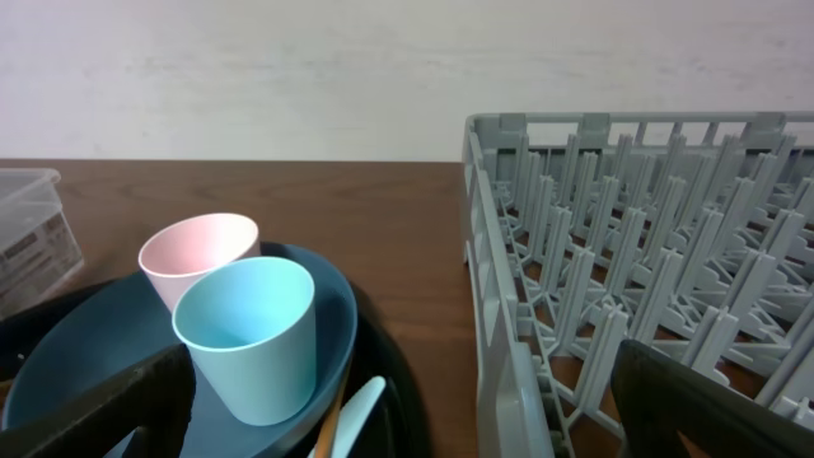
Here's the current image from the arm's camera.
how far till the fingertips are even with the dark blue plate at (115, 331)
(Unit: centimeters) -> It's 15.7 cm.
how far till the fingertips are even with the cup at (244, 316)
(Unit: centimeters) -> It's 13.3 cm.
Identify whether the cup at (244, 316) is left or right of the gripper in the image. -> Going by the photo, left.
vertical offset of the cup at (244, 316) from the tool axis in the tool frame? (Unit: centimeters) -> The gripper's vertical error to the cup at (244, 316), expressed in its own frame, is 8.2 cm down.
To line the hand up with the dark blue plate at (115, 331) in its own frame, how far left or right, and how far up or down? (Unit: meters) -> You'd move 0.203 m to the left and 0.115 m down.
